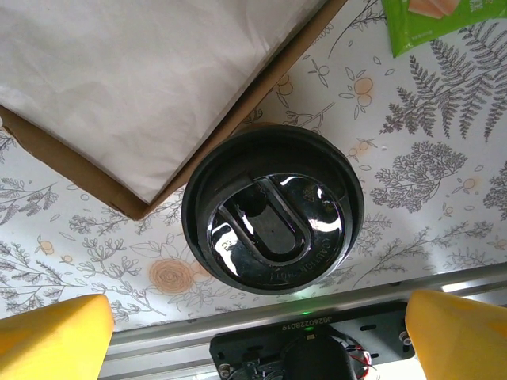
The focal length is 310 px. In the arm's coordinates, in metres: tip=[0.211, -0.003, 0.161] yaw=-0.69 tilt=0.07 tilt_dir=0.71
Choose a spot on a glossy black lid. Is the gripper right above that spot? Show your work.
Glossy black lid: pixel (273, 218)
Going straight down, the gripper lands at: (256, 231)
Gap right in the image ≈ 0.007 m
Gap up in the image ≈ 0.007 m
Image right, in the arm's axes = (cos(yaw), sin(yaw)) = (cos(-0.69), sin(-0.69)) = (0.771, -0.637)
Image up, in the arm's axes = (-sin(yaw), cos(yaw)) = (0.637, 0.771)
Move = gap right × image right + gap up × image up = 0.007 × (0.771, -0.637) + 0.007 × (0.637, 0.771) = (0.010, 0.001) m
New position = tip + move = (0.211, -0.003) + (0.010, 0.001) = (0.221, -0.002) m
Length of the move = √(0.010² + 0.001²) = 0.010 m
Lined up (within 0.02 m)? 0.010 < 0.02, so yes
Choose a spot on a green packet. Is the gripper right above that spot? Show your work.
Green packet: pixel (436, 20)
Going straight down, the gripper lands at: (256, 231)
Gap right in the image ≈ 0.116 m
Gap up in the image ≈ 0.095 m
Image right, in the arm's axes = (cos(yaw), sin(yaw)) = (cos(-0.69), sin(-0.69)) = (0.771, -0.637)
Image up, in the arm's axes = (-sin(yaw), cos(yaw)) = (0.637, 0.771)
Move = gap right × image right + gap up × image up = 0.116 × (0.771, -0.637) + 0.095 × (0.637, 0.771) = (0.150, -0.001) m
New position = tip + move = (0.211, -0.003) + (0.150, -0.001) = (0.361, -0.004) m
Length of the move = √(0.150² + (-0.001)²) = 0.150 m
Lined up (within 0.02 m)? 0.150 ≥ 0.02, so no
